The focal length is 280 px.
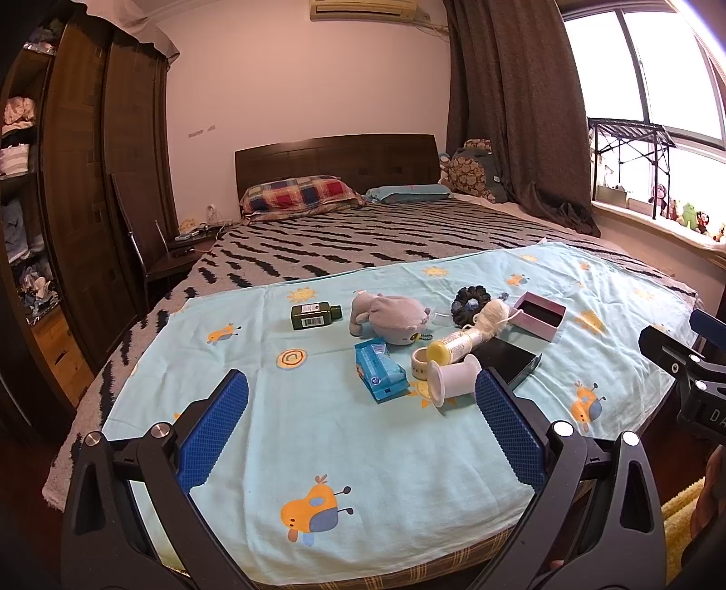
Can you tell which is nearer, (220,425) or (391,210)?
(220,425)

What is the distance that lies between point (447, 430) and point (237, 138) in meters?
2.079

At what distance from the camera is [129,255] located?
106.4 centimetres

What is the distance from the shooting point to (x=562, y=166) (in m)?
1.020

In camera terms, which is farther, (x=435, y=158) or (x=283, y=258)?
(x=435, y=158)

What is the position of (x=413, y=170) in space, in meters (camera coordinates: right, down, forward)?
(0.375, -0.909, 1.929)

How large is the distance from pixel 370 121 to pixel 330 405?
2.034 m

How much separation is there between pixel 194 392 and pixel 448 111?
2.393m

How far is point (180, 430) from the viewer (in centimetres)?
6.4

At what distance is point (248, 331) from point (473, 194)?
176.9 centimetres

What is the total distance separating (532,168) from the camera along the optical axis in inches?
47.23

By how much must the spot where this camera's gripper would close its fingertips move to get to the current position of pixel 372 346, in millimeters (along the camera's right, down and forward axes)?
(12, 33, 216)

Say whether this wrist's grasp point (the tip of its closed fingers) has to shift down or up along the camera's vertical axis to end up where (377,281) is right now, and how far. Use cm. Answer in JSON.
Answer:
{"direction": "up", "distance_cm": 5.9}

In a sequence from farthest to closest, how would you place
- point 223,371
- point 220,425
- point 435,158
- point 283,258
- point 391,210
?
point 435,158, point 391,210, point 283,258, point 223,371, point 220,425

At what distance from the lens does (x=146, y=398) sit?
10.93 inches

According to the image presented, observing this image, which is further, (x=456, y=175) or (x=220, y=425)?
(x=456, y=175)

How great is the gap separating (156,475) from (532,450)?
101mm

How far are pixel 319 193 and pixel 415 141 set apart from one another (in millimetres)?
947

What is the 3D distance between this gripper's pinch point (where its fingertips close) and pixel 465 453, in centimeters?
16.4

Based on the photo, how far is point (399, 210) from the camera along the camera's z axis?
142.0 cm

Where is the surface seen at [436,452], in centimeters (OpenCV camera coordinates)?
(6.5, 14.4, 21.6)

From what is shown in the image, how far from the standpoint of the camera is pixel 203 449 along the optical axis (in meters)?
0.067

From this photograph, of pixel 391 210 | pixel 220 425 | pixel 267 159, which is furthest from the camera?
pixel 267 159

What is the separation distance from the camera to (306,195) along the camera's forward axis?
147.9cm

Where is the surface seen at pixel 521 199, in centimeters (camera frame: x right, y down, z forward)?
(87.3, -51.8, 131.0)

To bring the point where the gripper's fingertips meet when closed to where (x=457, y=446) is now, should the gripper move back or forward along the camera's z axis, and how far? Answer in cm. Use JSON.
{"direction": "forward", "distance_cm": 8.7}

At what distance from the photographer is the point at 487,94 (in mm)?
1346
